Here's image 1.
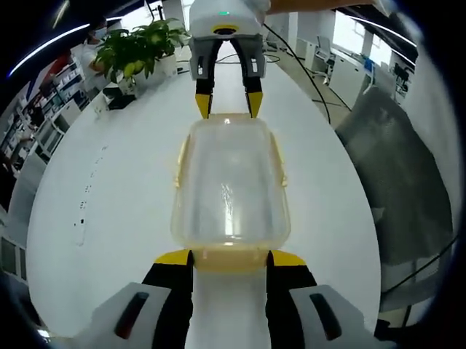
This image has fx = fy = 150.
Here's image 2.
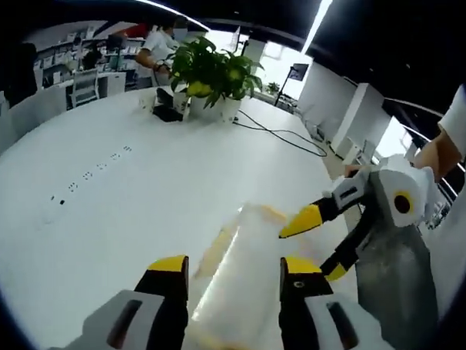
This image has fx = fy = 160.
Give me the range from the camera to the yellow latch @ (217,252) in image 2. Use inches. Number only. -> 8.5
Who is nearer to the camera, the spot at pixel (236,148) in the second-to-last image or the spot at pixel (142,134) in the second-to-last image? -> spot at pixel (236,148) in the second-to-last image
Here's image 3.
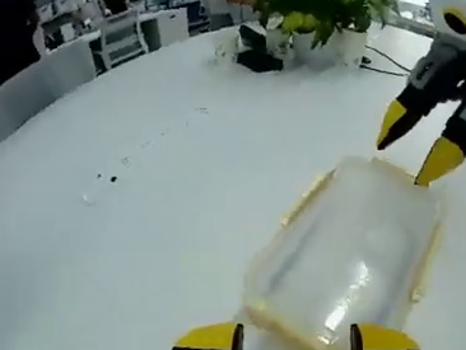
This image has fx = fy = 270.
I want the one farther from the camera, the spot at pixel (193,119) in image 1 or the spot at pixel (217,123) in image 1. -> spot at pixel (193,119) in image 1
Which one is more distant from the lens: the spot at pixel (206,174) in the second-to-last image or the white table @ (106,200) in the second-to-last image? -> spot at pixel (206,174) in the second-to-last image
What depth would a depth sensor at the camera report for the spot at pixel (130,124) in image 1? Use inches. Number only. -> 14.0
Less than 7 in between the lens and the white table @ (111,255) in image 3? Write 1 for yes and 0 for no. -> 0
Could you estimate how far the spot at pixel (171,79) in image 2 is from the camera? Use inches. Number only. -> 20.7
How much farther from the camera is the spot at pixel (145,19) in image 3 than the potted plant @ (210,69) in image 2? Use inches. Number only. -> 89.1
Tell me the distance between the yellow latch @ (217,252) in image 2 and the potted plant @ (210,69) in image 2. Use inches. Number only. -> 21.2
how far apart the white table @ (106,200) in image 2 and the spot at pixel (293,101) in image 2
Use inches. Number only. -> 161.9
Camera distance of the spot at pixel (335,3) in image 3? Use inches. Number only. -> 19.7
